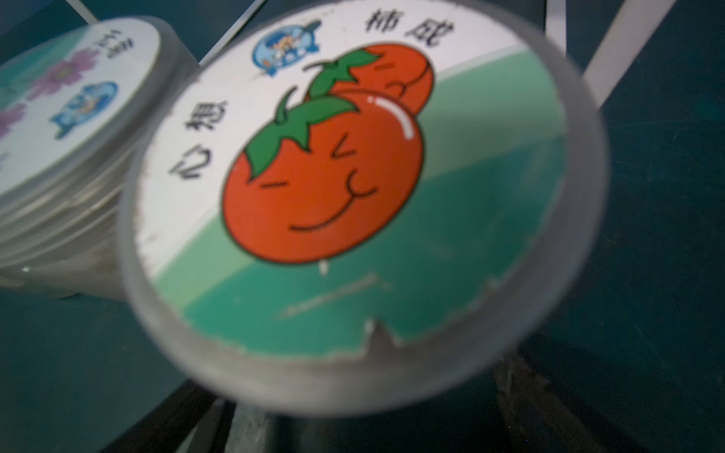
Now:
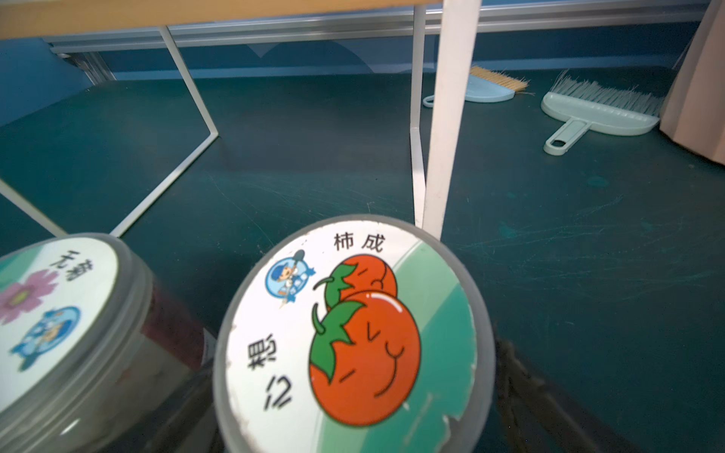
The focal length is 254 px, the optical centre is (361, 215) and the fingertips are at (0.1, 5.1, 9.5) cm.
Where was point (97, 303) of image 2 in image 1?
[135, 79]
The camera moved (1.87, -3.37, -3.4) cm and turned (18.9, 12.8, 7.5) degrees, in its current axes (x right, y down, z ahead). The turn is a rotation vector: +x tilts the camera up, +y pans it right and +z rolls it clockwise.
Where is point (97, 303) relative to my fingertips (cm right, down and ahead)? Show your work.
Same point in image 1: (135, 79)
Lens distortion: small, but non-square pixels can throw off triangulation
Estimated depth ~ 9.3 cm
Right of the camera ~ -9.7 cm
Down from the camera ~ 3.0 cm
Offset = (right, down, depth) - fingertips = (-9.7, 3.0, 9.3) - (0.1, 5.1, 9.5) = (-9.8, -2.1, -0.2) cm
Between the fingers? no
